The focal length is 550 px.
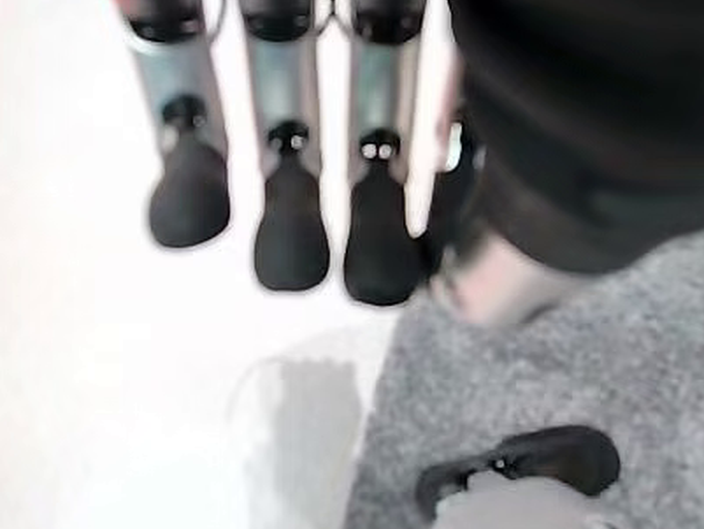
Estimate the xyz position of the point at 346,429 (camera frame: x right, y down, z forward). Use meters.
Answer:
(-0.006, 0.181, 0.598)

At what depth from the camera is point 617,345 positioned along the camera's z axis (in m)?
0.585

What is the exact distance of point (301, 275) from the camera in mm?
110

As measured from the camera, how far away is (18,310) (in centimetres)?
70.9

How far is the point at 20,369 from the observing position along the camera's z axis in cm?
68.2

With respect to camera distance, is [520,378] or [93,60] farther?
[93,60]

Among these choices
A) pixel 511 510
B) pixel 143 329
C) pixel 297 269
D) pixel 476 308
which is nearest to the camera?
pixel 476 308

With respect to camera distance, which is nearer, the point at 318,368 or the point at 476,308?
the point at 476,308

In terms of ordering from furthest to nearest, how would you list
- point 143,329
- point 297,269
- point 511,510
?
1. point 143,329
2. point 511,510
3. point 297,269

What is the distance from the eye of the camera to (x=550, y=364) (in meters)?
0.587

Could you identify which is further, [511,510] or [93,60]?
[93,60]

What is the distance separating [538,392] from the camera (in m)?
0.580

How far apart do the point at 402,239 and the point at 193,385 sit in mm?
599

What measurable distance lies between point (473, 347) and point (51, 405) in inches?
20.02

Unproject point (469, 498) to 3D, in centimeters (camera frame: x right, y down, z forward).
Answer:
(8.0, 16.1, 38.1)

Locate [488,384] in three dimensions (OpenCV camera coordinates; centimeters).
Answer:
(14.5, 12.7, 58.8)

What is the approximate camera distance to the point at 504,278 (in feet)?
0.236

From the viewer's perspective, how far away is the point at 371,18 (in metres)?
0.100

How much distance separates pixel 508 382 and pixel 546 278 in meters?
0.552

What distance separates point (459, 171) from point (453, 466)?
1.715 feet

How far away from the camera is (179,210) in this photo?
10.6 centimetres

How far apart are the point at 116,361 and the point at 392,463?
0.354 m

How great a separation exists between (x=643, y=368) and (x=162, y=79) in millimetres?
589
